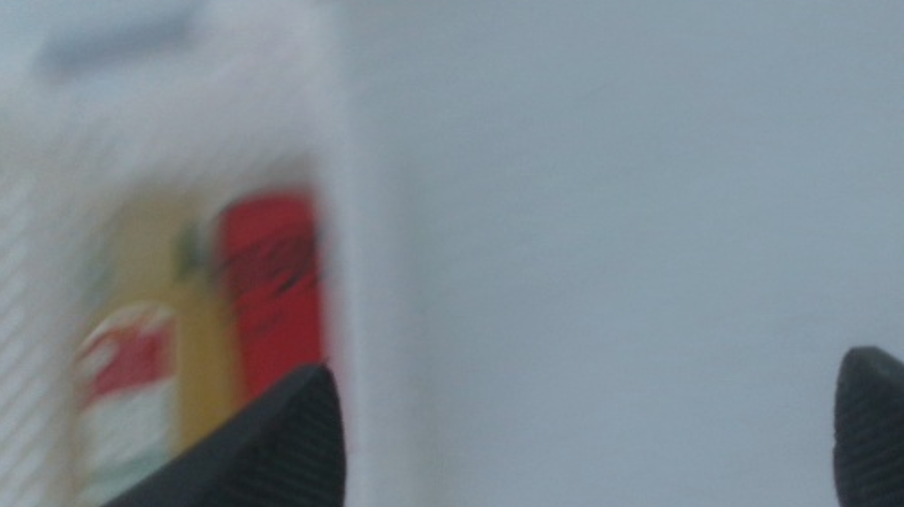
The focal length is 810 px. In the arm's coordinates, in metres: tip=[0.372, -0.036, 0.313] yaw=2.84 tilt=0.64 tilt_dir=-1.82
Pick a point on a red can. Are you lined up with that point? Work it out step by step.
Red can: at (272, 290)
Where the gripper would land if it went straight down: (605, 430)
Offset right in the picture: about -0.163 m
Offset up in the picture: about 0.073 m
Picture right, in the arm's axes = (cos(yaw), sin(yaw)) = (cos(2.84), sin(2.84)) = (-0.955, 0.297)
Picture up, in the arm's axes = (-sin(yaw), cos(yaw)) = (-0.297, -0.955)
Move = offset right * picture right + offset up * picture up = -0.163 * (-0.955, 0.297) + 0.073 * (-0.297, -0.955) = (0.134, -0.118) m
Goal = tip + move = (0.372, -0.036) + (0.134, -0.118) = (0.506, -0.154) m
Distance to move = sqrt(0.134^2 + (-0.118)^2) = 0.179 m
Lined up (within 0.02 m)? 0.179 >= 0.02, so no
